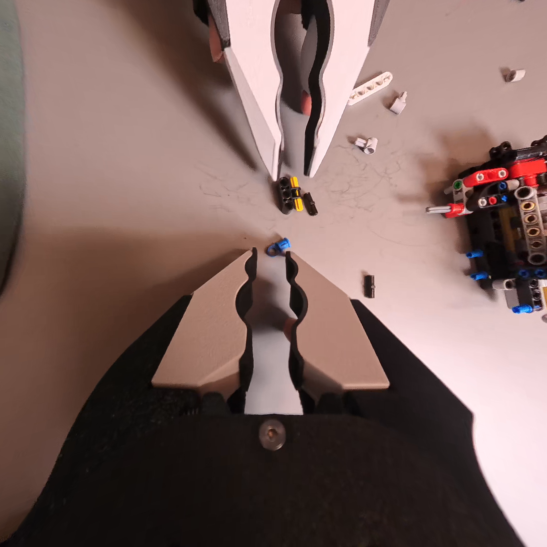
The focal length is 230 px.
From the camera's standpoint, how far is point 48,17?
0.152 meters

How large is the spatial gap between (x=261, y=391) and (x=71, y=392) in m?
0.117

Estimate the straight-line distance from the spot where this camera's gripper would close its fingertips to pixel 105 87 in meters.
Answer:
0.157

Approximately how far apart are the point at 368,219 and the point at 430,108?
0.329 feet

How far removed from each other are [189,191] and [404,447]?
0.164m

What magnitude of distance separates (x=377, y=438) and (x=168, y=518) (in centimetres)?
4.2

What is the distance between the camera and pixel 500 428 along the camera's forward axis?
164 mm

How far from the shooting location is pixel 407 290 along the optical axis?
0.539 ft

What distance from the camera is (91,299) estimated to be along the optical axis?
14.5cm

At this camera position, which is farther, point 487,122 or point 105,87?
point 487,122

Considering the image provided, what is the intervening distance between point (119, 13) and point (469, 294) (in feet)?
1.032

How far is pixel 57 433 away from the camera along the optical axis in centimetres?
13.9

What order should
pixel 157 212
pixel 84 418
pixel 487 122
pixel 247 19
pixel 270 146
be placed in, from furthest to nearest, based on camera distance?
pixel 487 122 > pixel 157 212 > pixel 270 146 > pixel 247 19 > pixel 84 418

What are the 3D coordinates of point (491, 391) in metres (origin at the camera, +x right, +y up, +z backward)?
(0.157, -0.085, -0.165)

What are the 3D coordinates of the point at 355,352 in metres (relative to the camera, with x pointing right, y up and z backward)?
(0.026, -0.025, -0.072)

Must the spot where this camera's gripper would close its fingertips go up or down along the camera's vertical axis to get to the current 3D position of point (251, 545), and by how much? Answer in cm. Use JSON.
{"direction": "down", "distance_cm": 5.8}

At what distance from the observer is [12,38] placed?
0.148 meters

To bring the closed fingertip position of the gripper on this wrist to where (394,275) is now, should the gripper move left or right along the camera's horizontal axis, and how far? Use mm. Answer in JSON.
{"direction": "right", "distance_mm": 87}

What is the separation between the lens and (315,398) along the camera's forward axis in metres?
0.074

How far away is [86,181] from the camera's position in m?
0.149

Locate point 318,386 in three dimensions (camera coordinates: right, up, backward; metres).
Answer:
(0.014, -0.034, -0.070)

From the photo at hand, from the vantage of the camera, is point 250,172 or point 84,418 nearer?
point 84,418

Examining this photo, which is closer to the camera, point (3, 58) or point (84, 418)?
point (84, 418)

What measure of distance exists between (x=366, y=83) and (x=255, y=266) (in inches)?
6.25

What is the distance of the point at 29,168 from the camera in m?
0.146

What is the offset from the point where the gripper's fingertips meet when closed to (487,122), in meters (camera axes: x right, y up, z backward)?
(0.165, 0.102, -0.024)

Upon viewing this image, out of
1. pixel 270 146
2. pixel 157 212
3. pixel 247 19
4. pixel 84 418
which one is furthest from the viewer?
pixel 157 212
